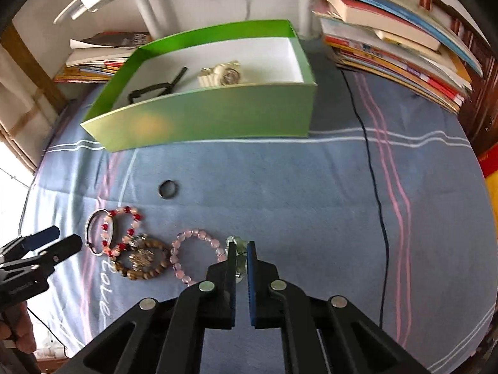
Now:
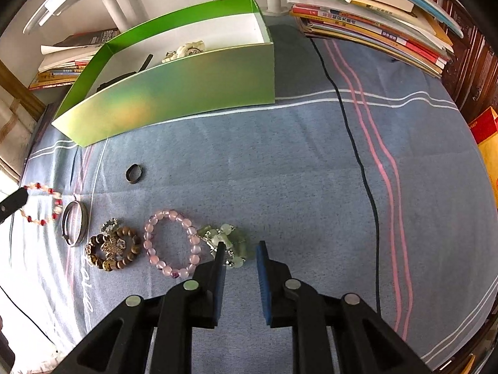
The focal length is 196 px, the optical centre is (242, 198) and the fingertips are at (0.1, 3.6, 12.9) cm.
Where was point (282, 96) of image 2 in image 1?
[315, 130]
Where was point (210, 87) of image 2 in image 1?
[249, 116]
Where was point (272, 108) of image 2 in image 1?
[304, 142]
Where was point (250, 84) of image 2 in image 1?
[287, 119]
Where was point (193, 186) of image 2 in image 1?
[228, 210]
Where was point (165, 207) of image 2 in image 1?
[196, 227]
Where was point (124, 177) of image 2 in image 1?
[156, 191]
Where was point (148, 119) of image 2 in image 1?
[182, 136]
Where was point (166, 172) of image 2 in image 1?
[200, 193]
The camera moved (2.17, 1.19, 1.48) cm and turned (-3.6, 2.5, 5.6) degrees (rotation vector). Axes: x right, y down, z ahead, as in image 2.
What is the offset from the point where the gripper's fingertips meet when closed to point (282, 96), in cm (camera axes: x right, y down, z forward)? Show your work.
Match in image 1: (315, 130)
Lens distortion: too large to triangulate
Depth ≈ 18.5 cm
Right of the camera ≈ 4.3 cm
Down from the camera ≈ -10.7 cm
From the fingertips = (right, down, depth) − fingertips = (4.3, -10.7, 18.5) − (0.1, 3.6, 12.9) = (4.2, -14.3, 5.6) cm
Would the fingertips close on that exact spot? no
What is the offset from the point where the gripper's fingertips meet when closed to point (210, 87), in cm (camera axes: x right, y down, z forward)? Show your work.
Match in image 1: (249, 116)
Lens distortion: too large to triangulate
Depth ≈ 15.8 cm
Right of the camera ≈ -3.0 cm
Down from the camera ≈ -10.1 cm
From the fingertips = (right, down, depth) − fingertips = (-3.0, -10.1, 15.8) − (0.1, 3.6, 12.9) = (-3.1, -13.7, 2.9) cm
Would the fingertips close on that exact spot? no
